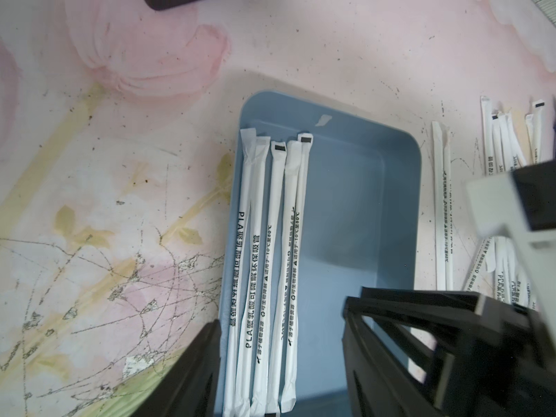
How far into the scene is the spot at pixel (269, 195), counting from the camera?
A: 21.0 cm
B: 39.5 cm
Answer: A: 21.0 cm
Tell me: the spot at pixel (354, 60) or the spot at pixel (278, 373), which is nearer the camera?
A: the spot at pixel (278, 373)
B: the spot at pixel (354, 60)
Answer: A: the spot at pixel (278, 373)
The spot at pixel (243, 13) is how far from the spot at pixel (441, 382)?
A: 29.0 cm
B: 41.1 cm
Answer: A: 29.0 cm
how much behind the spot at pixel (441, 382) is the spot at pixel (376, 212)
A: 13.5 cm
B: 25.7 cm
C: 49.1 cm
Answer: A: 13.5 cm
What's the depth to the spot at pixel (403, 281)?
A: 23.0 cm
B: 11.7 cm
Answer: A: 23.0 cm
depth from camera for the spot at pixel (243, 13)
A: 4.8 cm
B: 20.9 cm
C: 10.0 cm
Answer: B: 20.9 cm
